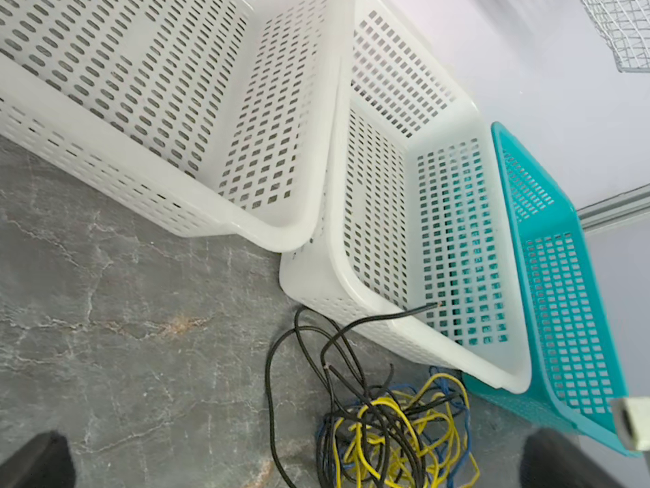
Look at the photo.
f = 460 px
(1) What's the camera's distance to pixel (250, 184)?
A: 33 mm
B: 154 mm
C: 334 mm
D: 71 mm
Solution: C
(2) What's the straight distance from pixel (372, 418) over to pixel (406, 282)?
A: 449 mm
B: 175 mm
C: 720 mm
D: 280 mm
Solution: B
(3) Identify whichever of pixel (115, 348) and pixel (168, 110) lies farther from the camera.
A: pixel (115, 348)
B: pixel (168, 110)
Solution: B
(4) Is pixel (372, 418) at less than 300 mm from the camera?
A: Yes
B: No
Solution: B
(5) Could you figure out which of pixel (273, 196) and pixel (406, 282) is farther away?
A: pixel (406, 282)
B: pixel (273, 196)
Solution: A
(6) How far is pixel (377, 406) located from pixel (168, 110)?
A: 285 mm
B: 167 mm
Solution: A
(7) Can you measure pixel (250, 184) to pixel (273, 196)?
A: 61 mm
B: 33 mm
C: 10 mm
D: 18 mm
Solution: B
